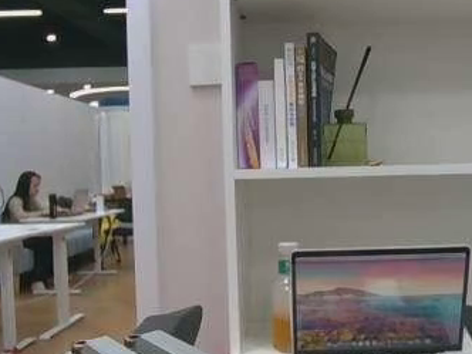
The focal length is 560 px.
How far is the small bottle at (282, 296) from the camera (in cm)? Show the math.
Actual size ~ 20.2 cm
Edges: (279, 350), (286, 242)
Size in pixels = sqrt((286 - 279)**2 + (350 - 242)**2) = 108 px
Distance = focal length * actual size / size in pixels = 560 * 20.2 / 108 = 104.7 cm
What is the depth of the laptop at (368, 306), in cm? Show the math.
Actual size ~ 29.0 cm
Edges: (293, 309), (465, 304)
Size in pixels = sqrt((465 - 293)**2 + (309 - 304)**2) = 172 px
Distance = focal length * actual size / size in pixels = 560 * 29.0 / 172 = 94.4 cm
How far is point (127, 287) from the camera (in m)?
4.820
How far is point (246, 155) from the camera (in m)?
1.068
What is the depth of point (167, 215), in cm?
125.4
